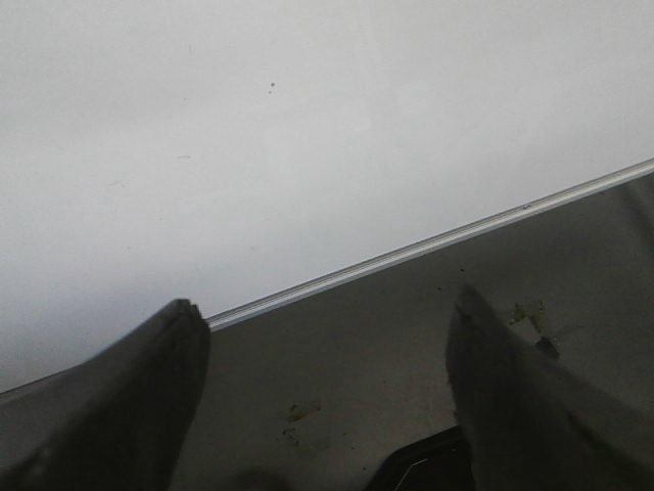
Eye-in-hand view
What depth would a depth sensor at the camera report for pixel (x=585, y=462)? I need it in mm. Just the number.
67
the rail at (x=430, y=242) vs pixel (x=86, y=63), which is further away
rail at (x=430, y=242)
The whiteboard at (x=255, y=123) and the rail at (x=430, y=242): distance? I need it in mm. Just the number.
208
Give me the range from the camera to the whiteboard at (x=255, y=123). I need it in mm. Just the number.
330
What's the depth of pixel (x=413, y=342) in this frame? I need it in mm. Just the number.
1085
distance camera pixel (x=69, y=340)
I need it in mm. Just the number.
397
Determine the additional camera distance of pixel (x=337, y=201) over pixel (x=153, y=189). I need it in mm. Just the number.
56
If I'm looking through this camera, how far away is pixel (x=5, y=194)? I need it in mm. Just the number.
307
